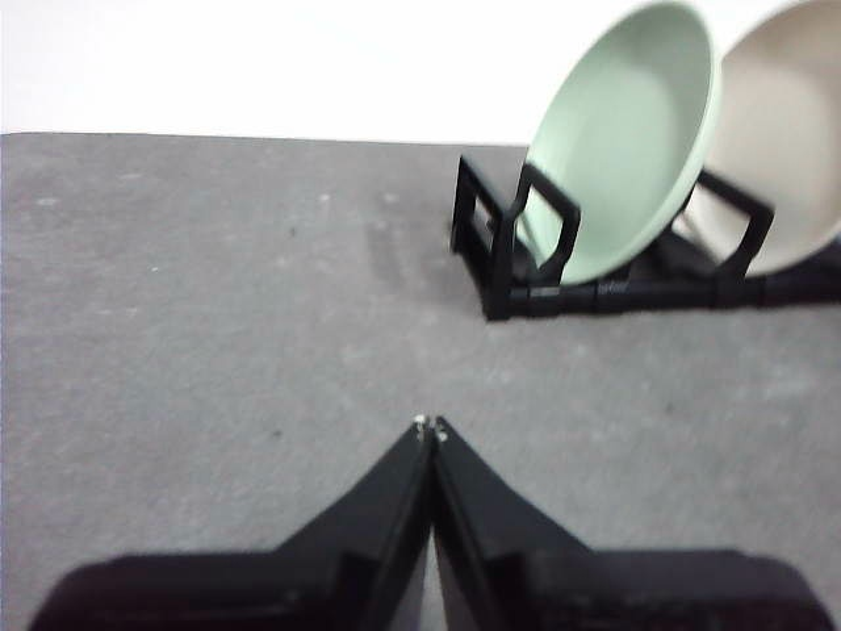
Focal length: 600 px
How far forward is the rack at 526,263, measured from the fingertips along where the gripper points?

About 29.8 centimetres.

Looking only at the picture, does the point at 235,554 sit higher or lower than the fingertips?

The point at 235,554 is lower in the picture.

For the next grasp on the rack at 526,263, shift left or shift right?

It's right for the rack at 526,263.

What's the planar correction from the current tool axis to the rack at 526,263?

Shift 6.9 centimetres to the right and 4.2 centimetres down.

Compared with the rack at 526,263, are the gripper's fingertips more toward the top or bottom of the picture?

The gripper's fingertips are nearer the bottom of the picture than the rack at 526,263.

